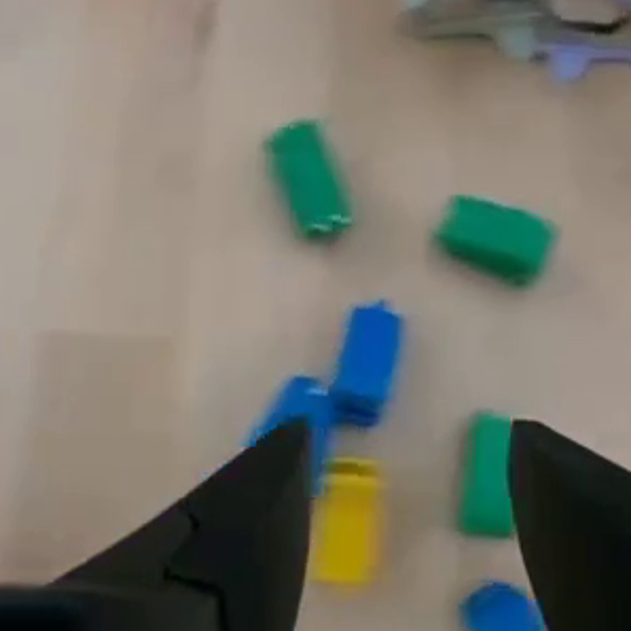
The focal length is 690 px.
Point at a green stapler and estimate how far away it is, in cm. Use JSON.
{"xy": [485, 475], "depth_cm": 21.2}
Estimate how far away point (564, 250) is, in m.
0.250
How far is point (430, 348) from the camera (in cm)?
23.7
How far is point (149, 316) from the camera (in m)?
0.232
